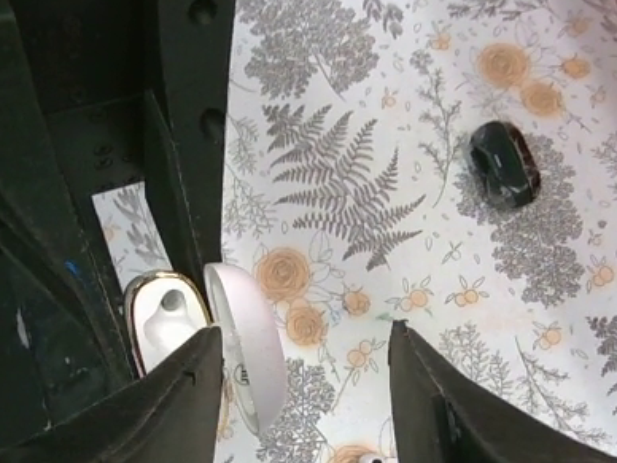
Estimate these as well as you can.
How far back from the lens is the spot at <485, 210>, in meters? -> 0.455 m.
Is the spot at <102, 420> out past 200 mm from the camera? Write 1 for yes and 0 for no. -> 0
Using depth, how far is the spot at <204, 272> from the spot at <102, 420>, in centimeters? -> 10.3 cm.
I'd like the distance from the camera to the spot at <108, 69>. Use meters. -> 0.180 m.
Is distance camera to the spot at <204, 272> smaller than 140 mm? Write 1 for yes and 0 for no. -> 0
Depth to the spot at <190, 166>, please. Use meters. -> 0.183 m.
